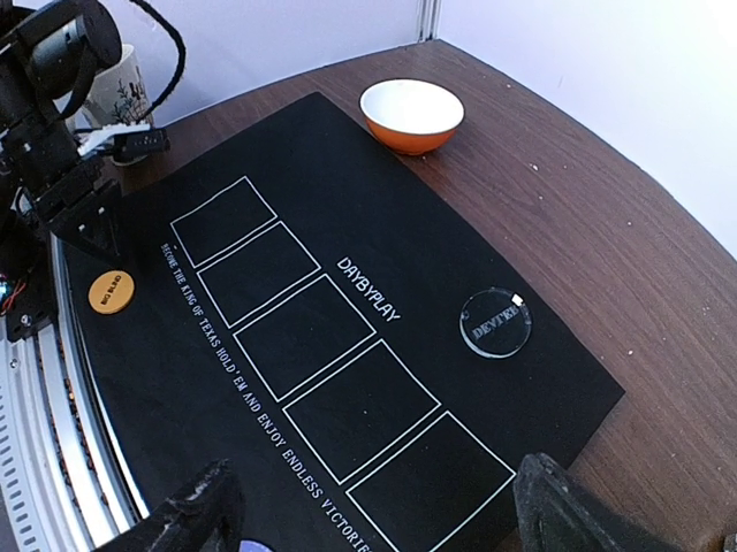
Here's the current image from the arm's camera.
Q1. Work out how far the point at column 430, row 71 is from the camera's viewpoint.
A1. 58 cm

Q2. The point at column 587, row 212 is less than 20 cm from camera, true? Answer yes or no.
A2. no

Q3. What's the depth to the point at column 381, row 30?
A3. 65 cm

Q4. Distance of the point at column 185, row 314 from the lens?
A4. 31 cm

